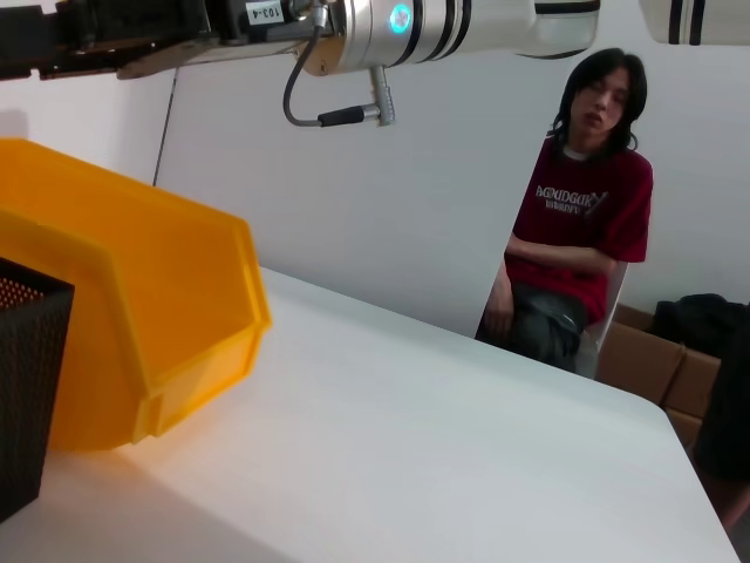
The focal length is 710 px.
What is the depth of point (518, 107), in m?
0.737
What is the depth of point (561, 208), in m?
2.179
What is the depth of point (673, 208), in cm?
282.5
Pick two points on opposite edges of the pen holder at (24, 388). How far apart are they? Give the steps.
Real size: about 10.9 cm
Edges: (36, 271), (36, 497)
Size in the image = 497 - 271 = 226 px
